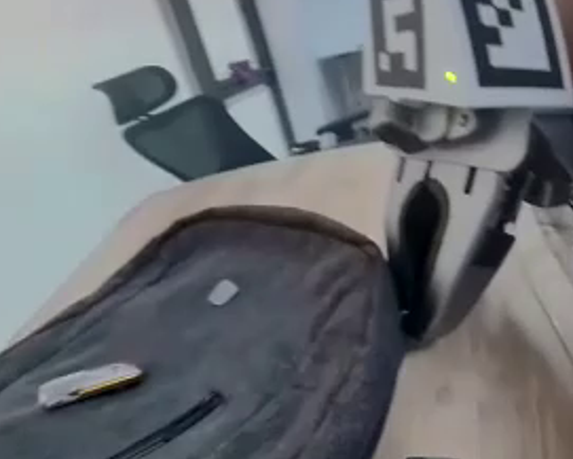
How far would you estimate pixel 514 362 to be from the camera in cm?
15.4

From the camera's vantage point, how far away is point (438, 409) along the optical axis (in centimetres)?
14.7

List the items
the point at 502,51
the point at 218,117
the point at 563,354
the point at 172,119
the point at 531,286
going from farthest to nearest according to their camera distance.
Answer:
the point at 218,117, the point at 172,119, the point at 531,286, the point at 563,354, the point at 502,51

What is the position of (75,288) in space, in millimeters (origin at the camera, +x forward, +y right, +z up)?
(459, -339, -80)

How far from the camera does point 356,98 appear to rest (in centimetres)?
272.3

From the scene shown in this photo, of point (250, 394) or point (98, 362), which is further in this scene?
point (98, 362)

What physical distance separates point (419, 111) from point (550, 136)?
0.067m

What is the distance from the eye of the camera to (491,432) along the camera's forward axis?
0.408ft

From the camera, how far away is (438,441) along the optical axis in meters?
0.131

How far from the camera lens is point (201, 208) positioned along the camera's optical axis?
0.555 metres

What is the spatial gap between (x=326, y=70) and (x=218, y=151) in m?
1.894

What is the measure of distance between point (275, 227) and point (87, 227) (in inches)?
33.45

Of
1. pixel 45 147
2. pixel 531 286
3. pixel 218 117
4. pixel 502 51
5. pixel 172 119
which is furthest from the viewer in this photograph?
pixel 218 117

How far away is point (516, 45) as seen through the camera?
108mm

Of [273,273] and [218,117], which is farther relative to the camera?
[218,117]

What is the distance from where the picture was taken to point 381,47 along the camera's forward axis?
15.7cm

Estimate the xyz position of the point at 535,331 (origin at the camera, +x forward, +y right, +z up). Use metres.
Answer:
(0.167, 0.164, -0.059)

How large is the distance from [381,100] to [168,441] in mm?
220

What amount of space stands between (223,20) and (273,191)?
175.2cm

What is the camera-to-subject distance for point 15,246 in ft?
2.274

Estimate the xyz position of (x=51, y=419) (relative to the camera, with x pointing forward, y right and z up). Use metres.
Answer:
(0.167, -0.165, -0.120)

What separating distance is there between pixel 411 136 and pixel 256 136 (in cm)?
194.6

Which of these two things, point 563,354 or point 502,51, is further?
point 563,354
